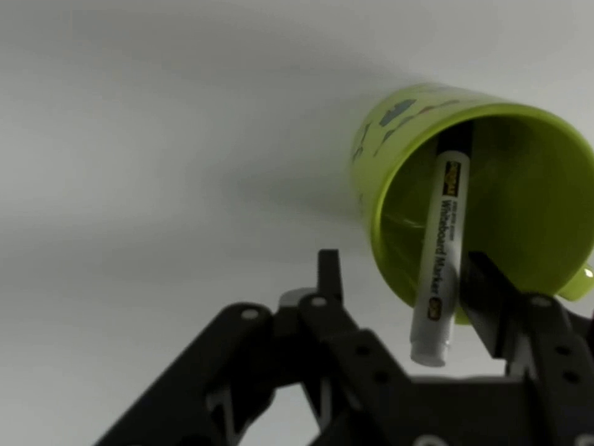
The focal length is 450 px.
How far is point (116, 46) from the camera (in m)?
0.222
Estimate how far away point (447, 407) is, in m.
0.088
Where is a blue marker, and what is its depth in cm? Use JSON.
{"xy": [442, 248], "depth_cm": 17.4}
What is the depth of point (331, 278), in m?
0.142
